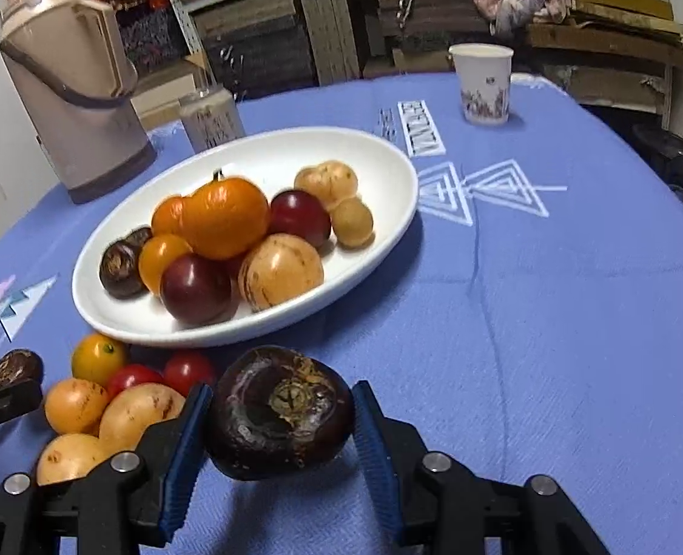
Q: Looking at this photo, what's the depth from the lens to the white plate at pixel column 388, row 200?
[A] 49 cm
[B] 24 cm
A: B
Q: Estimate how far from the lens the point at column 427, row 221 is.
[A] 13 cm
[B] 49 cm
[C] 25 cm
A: C
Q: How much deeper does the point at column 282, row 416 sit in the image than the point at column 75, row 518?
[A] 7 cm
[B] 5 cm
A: B
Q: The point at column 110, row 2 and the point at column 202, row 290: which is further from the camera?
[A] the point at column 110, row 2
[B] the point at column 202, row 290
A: A
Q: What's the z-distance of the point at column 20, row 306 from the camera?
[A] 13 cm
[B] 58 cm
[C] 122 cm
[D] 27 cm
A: D
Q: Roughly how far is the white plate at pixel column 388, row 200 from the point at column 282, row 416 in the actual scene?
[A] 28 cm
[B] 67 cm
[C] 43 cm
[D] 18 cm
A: D
